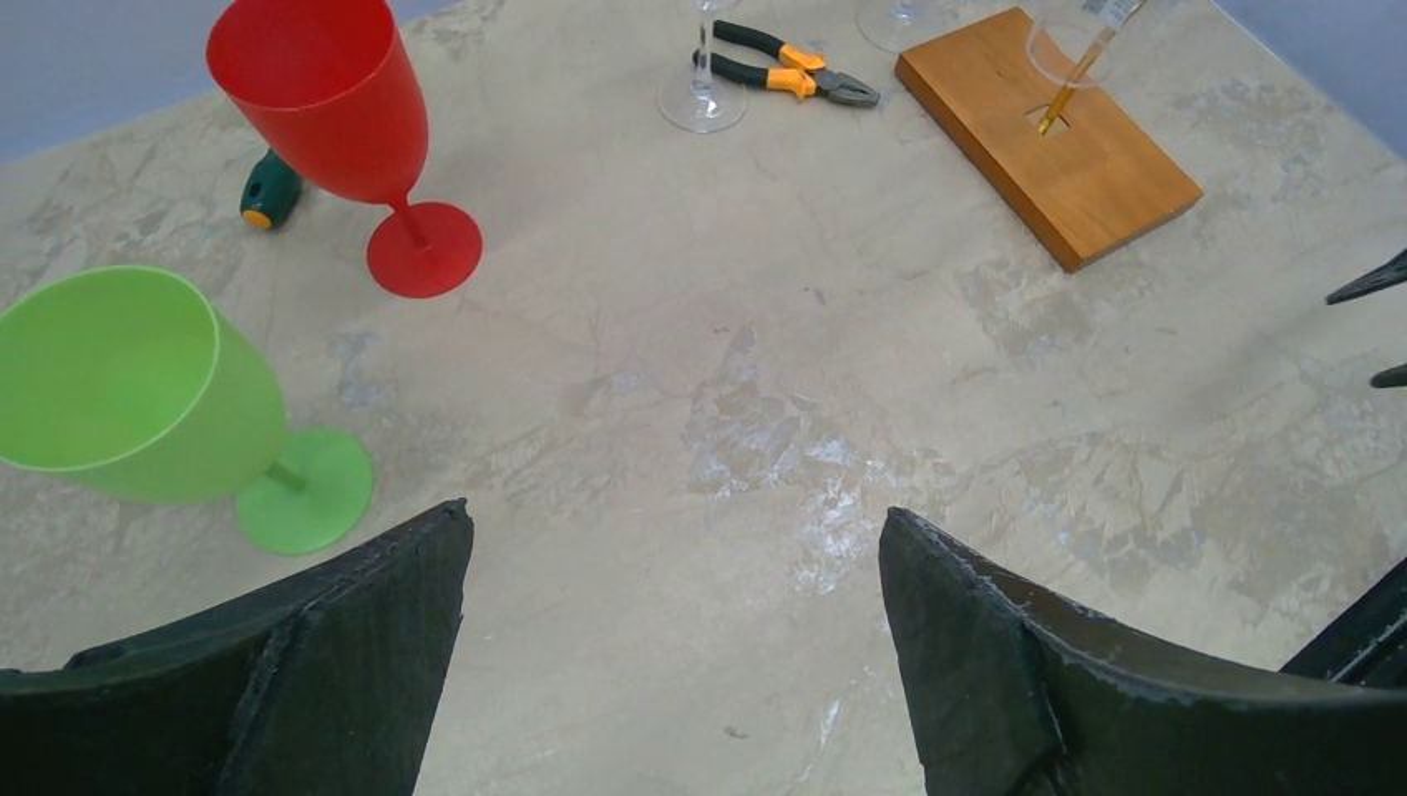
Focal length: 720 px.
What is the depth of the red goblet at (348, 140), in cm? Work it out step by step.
Physical span ≈ 7.2 cm
Edge pixels: (305, 176), (419, 85)
Span in pixels = √((419 − 305)² + (176 − 85)²) = 146 px
Distance = focal length × physical span ÷ span in pixels = 720 × 7.2 ÷ 146 = 35.5 cm
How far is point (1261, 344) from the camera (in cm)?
48.1
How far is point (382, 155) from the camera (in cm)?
34.9
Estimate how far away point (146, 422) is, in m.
0.314
